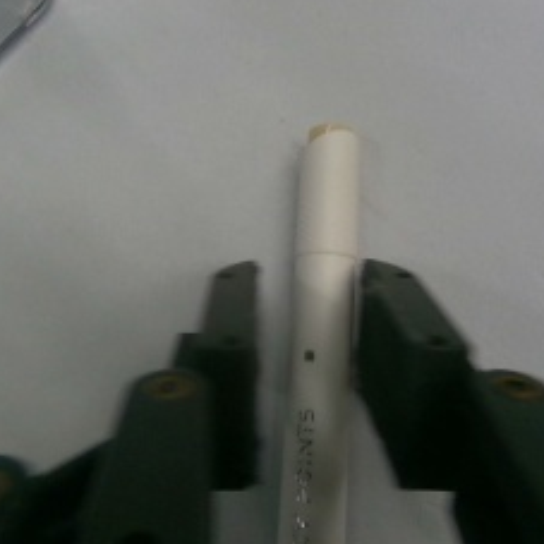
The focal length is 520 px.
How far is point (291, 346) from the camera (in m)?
0.10
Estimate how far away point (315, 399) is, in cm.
9.8
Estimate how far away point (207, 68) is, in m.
0.12
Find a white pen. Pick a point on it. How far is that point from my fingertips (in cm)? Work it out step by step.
Where the fingertips would meet: at (303, 314), depth ≈ 11.2 cm
White pen: at (327, 264), depth ≈ 10.2 cm
Forward = object depth - fingertip depth = 10.2 - 11.2 = -1.0 cm
Right of the fingertips ≈ 0.4 cm
Down from the fingertips ≈ -1.1 cm
Straight-line distance = √(forward² + right² + down²) = √((-1.0)² + 0.4² + (-1.1)²) = 1.5 cm
